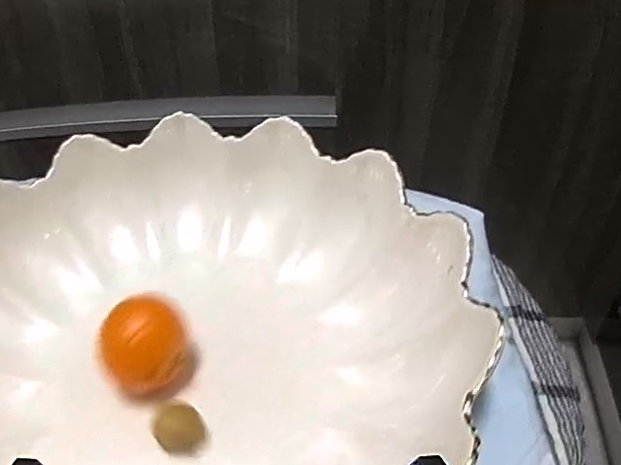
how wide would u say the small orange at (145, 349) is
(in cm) 4.1 cm
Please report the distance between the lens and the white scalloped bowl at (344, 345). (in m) 0.305 m
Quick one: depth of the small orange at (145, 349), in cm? 27.0 cm
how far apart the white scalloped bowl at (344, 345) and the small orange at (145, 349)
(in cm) 10.4 cm
